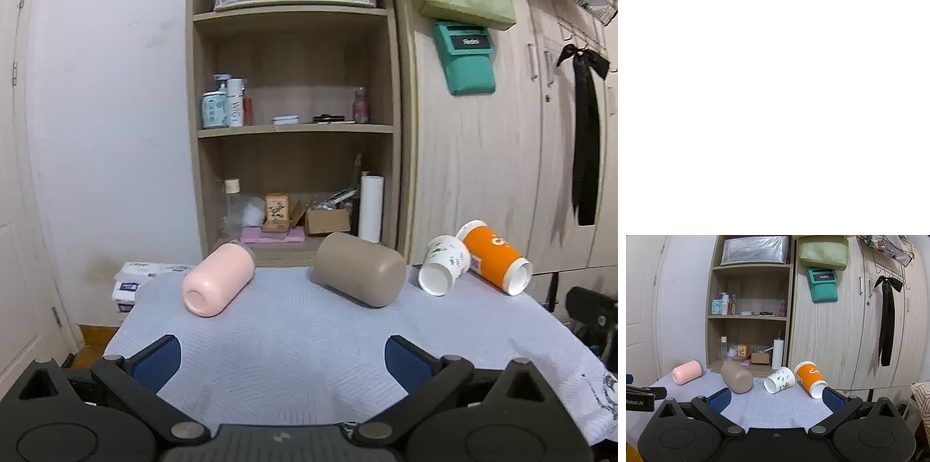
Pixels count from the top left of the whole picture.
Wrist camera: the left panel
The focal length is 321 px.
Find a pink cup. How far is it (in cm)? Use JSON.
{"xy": [217, 281], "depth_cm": 36.6}
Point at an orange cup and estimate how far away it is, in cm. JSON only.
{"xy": [494, 258], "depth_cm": 40.4}
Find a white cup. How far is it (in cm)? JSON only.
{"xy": [444, 265], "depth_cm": 38.2}
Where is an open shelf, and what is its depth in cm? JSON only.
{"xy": [292, 127], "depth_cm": 66.7}
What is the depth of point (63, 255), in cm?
117.3
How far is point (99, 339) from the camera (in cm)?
134.0
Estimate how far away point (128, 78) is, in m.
0.90
